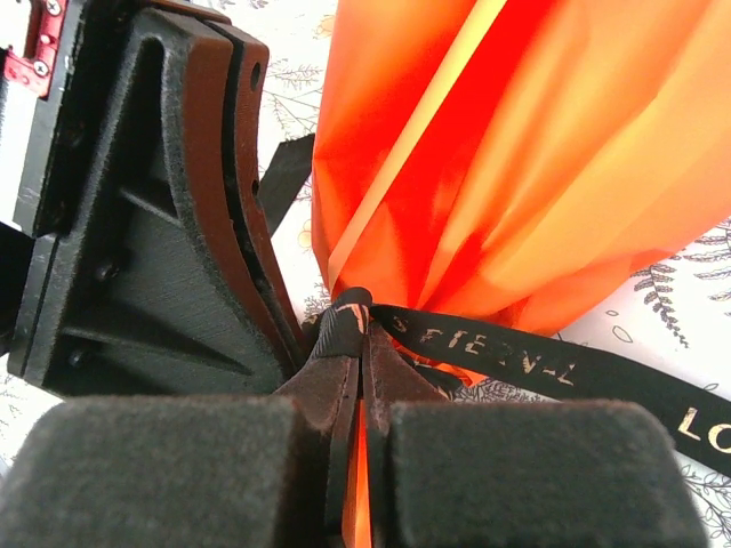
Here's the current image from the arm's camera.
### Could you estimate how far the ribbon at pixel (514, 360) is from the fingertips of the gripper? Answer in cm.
The ribbon at pixel (514, 360) is 5.7 centimetres away.

